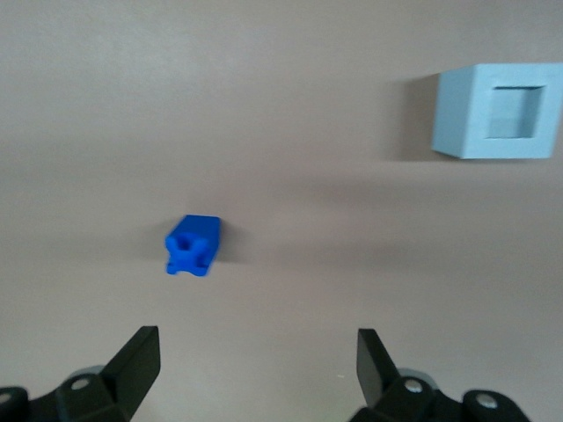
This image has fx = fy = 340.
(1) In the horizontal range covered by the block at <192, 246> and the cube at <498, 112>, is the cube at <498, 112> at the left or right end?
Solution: right
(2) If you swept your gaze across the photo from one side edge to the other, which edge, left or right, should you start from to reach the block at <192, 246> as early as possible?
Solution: left
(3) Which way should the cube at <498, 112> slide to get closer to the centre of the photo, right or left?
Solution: left
